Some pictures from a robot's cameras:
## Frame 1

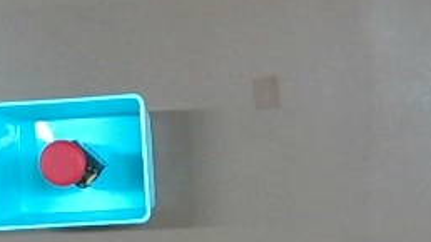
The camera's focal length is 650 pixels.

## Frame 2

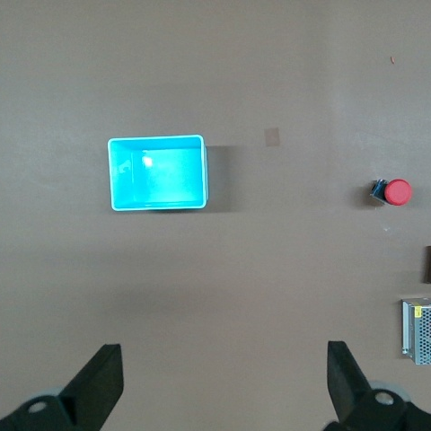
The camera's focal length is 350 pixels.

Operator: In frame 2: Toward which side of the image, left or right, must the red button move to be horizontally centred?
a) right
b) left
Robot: b
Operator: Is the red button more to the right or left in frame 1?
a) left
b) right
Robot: a
